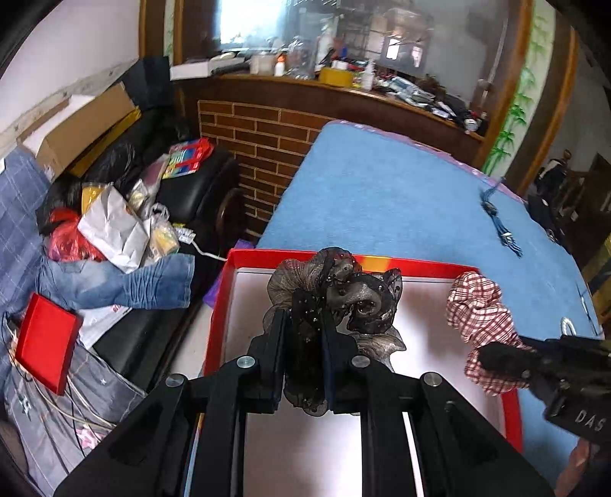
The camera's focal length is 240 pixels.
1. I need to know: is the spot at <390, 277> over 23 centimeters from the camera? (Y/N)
N
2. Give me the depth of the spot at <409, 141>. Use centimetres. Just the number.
51.9
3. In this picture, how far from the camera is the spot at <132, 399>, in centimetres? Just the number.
41.9
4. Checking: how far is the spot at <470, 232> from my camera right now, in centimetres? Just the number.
31.2
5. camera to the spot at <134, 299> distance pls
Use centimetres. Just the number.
49.0
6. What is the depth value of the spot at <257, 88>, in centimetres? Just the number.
63.3
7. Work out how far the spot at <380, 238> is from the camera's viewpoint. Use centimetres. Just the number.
26.8
